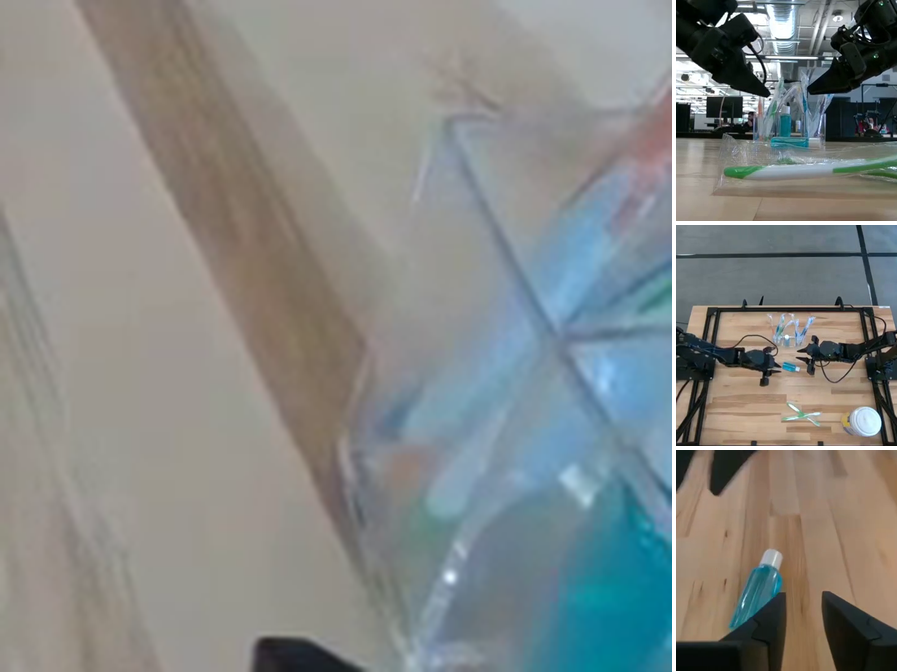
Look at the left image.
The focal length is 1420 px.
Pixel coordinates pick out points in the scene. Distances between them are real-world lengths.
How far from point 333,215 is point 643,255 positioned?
128mm

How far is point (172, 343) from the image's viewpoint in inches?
12.65

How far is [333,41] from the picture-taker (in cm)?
44.2

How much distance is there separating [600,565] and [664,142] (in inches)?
3.25

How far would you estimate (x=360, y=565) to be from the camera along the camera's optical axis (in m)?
0.28

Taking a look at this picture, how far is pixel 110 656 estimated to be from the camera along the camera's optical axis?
0.821 feet

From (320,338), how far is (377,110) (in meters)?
0.10

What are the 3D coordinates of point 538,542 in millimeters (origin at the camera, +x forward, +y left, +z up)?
(228, -29, -32)

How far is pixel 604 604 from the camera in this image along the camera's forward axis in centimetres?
21.4

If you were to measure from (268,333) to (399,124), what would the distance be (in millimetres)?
104

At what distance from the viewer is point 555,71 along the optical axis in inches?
17.77

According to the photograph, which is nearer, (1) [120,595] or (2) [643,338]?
(2) [643,338]

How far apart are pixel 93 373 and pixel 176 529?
47 mm

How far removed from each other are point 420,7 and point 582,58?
0.165 feet

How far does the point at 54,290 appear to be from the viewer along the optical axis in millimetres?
326

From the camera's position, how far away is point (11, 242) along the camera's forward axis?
337 millimetres

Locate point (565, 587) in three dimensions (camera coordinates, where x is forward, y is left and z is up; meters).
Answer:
(0.221, -0.032, -0.037)

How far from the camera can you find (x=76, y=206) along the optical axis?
35.2 centimetres

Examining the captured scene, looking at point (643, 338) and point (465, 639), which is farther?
point (465, 639)

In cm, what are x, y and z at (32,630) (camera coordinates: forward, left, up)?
(25.1, 5.4, -5.3)
